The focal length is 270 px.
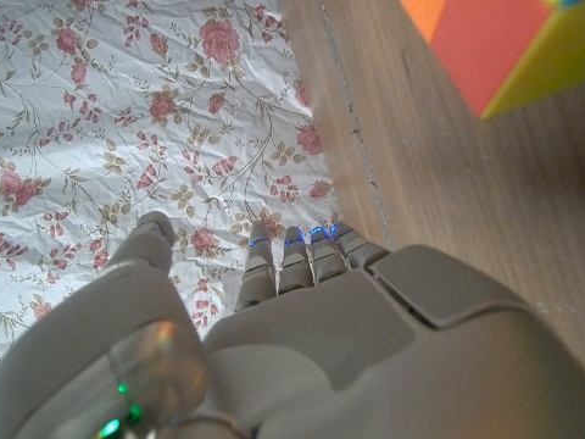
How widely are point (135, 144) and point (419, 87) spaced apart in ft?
1.882

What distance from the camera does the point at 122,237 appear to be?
55.6cm

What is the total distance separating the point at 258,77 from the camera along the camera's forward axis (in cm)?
58.0

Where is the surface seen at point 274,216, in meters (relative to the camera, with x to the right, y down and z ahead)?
(-0.038, -0.005, 0.563)

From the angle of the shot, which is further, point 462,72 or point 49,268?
point 49,268

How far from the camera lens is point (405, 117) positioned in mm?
206

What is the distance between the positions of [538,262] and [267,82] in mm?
558

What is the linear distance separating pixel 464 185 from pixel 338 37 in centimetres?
21.1

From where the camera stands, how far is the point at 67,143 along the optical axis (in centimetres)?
57.3

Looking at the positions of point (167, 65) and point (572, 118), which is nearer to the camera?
point (572, 118)

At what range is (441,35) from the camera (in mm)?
70

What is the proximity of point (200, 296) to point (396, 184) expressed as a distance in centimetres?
43.7

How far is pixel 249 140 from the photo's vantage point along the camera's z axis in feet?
1.860

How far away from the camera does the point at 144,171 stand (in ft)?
1.872

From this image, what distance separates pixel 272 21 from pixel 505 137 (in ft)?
1.906

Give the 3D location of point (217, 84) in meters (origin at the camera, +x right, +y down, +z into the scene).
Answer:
(-0.162, -0.264, 0.581)

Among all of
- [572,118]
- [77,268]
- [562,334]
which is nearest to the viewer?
[572,118]

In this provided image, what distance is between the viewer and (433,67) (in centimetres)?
16.0

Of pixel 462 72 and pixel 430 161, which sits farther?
pixel 430 161

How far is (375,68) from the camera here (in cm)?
22.9

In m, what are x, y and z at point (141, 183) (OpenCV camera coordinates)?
(-0.324, -0.070, 0.571)

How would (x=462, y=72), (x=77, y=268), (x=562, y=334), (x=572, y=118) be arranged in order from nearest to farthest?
1. (x=462, y=72)
2. (x=572, y=118)
3. (x=562, y=334)
4. (x=77, y=268)

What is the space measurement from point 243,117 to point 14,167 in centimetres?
51.8
